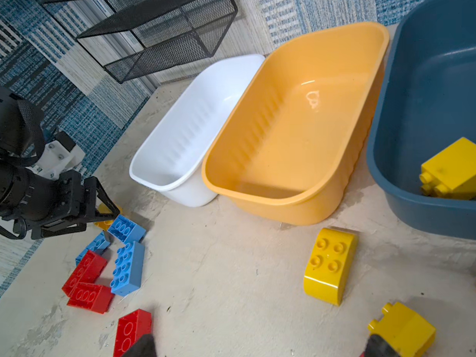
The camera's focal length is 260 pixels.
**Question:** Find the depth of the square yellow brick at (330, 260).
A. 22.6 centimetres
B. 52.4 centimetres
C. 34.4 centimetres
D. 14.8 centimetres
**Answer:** A

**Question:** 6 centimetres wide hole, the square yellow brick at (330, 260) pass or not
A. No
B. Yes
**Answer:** B

